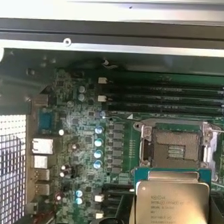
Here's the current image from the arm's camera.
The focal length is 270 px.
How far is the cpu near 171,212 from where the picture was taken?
14 cm, roughly.
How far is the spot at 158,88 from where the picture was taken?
31 cm, roughly.
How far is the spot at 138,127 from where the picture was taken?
32 cm, roughly.
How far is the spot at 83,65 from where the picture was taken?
32 cm, roughly.
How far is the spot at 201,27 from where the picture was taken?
16 cm, roughly.
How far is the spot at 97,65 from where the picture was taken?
31 cm, roughly.
